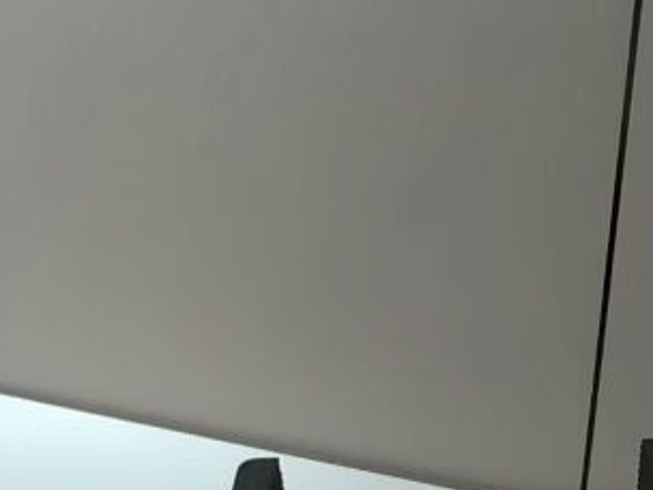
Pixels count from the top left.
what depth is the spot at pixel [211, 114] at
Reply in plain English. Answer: The distance from the camera to the spot at pixel [211, 114] is 22.7 inches.
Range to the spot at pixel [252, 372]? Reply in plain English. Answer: The estimated depth of the spot at pixel [252, 372] from the camera is 25.1 inches.
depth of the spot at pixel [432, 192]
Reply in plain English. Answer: The distance between the lens and the spot at pixel [432, 192] is 21.0 inches.
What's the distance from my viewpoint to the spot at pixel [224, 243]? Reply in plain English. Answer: In camera coordinates, the spot at pixel [224, 243] has a depth of 23.9 inches.
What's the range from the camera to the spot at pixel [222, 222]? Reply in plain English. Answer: Looking through the camera, the spot at pixel [222, 222] is about 23.7 inches away.
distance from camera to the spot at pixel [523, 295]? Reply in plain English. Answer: From where the picture was taken, the spot at pixel [523, 295] is about 21.0 inches away.
